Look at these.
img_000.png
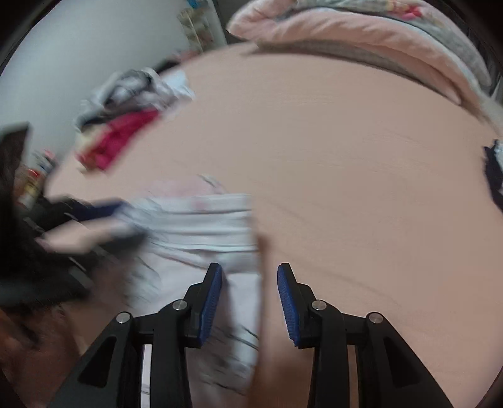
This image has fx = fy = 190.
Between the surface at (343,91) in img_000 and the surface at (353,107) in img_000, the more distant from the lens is the surface at (343,91) in img_000.
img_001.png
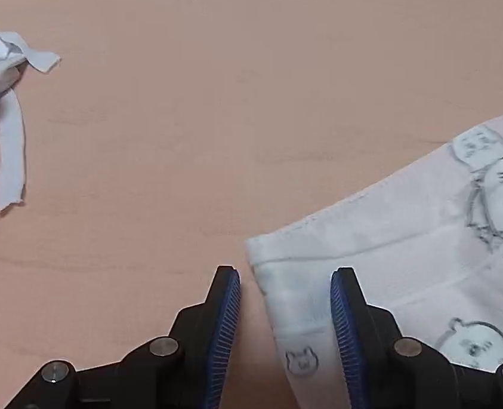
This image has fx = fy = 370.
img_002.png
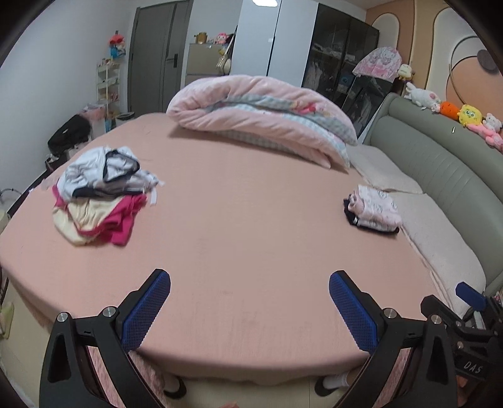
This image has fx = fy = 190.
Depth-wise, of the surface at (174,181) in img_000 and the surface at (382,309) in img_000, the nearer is the surface at (382,309) in img_000.
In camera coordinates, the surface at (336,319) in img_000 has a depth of 64 millimetres.
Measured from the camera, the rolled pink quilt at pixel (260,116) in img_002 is 777 millimetres away.
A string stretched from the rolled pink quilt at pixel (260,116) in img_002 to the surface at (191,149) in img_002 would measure 340 millimetres.
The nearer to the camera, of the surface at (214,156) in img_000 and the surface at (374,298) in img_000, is the surface at (374,298) in img_000.
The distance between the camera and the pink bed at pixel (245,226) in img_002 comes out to 484 millimetres.
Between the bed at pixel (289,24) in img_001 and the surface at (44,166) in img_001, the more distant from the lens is the bed at pixel (289,24) in img_001.
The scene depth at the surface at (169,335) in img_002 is 250 millimetres.
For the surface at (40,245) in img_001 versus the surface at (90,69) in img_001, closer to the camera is the surface at (40,245) in img_001.
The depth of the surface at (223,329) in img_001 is 97 millimetres.
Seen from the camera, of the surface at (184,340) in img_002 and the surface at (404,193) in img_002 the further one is the surface at (404,193) in img_002.
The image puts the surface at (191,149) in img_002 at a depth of 779 millimetres.
